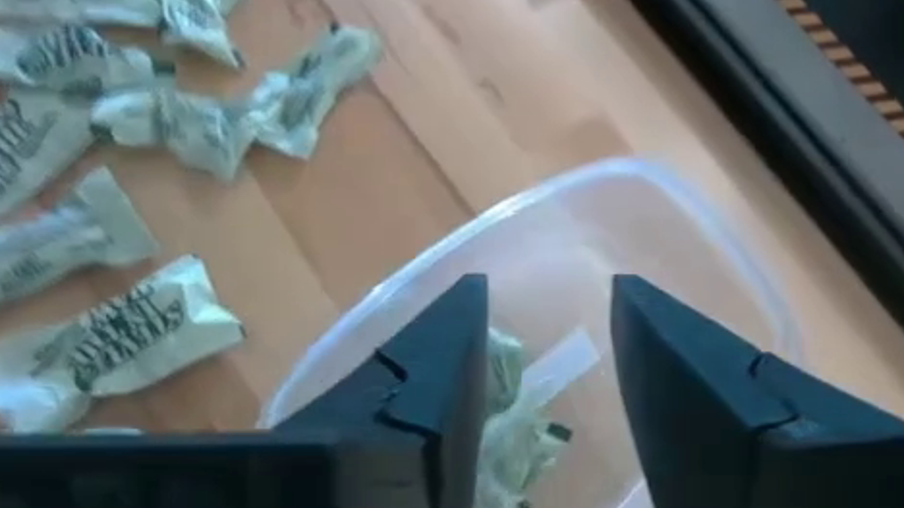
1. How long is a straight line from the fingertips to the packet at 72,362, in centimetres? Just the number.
13.0
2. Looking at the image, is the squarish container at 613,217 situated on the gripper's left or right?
right
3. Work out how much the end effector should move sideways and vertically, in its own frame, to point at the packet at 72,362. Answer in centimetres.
11.9 left, then 3.7 down
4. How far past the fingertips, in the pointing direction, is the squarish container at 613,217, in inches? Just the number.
4.8
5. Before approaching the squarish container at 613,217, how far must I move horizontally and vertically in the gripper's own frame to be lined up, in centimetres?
3.0 right, then 3.2 down
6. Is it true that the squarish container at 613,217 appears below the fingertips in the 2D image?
no
